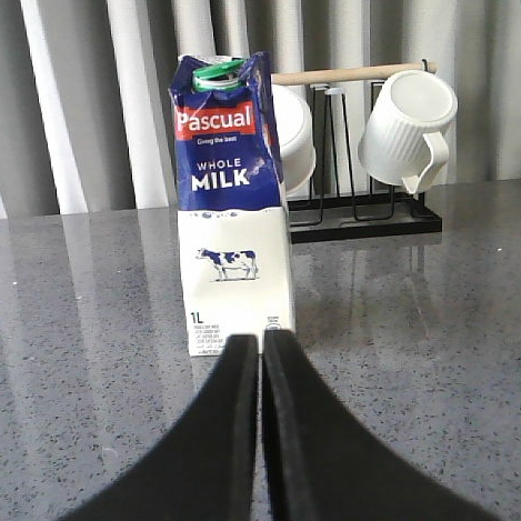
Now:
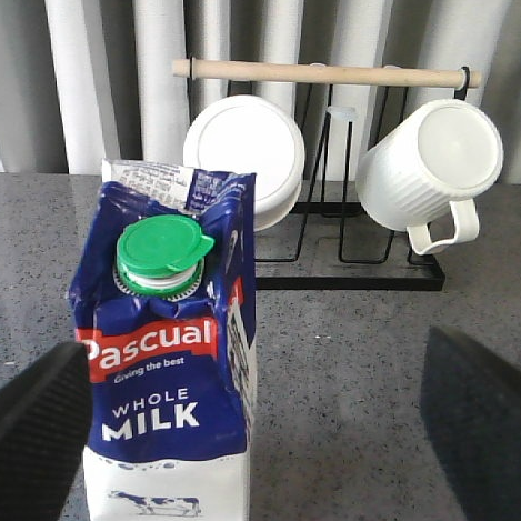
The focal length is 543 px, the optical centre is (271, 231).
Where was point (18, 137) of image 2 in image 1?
[98, 182]
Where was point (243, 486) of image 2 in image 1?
[283, 238]
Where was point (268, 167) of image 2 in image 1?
[285, 124]
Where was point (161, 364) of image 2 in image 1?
[223, 140]
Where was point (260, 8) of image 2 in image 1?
[272, 60]
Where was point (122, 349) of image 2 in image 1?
[200, 119]
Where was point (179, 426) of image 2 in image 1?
[237, 184]
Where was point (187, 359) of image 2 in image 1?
[238, 137]
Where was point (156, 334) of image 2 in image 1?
[218, 117]
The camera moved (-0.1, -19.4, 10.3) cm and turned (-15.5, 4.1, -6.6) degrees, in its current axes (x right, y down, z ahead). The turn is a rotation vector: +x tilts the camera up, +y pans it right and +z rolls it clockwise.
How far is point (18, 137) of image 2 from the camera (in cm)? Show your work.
Same point in image 1: (98, 182)
Lens distortion: small
With the camera's turn undone = (98, 182) rotated by (15.5, -4.1, 6.6) degrees = (56, -2)
Disparity in y = -2 − 137 = -139 px
Pixels from centre = -2 − 231 = -233 px
Depth = (focal length × move down − pixels from centre × move ahead) ÷ disparity = (543 × (-19.4) − (-233) × 10.3) ÷ (-139) = (-10534.2 − (-2399.9)) ÷ (-139) = -8134.3 ÷ (-139) = 58.5 cm
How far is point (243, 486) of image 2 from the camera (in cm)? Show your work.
Same point in image 1: (283, 238)
Lens distortion: small
With the camera's turn undone = (283, 238) rotated by (15.5, -4.1, 6.6) degrees = (252, 87)
Disparity in y = 87 − 486 = -399 px
Pixels from centre = 87 − 231 = -144 px
Depth = (focal length × move down − pixels from centre × move ahead) ÷ disparity = (543 × (-19.4) − (-144) × 10.3) ÷ (-399) = (-10534.2 − (-1483.2)) ÷ (-399) = -9051 ÷ (-399) = 22.7 cm
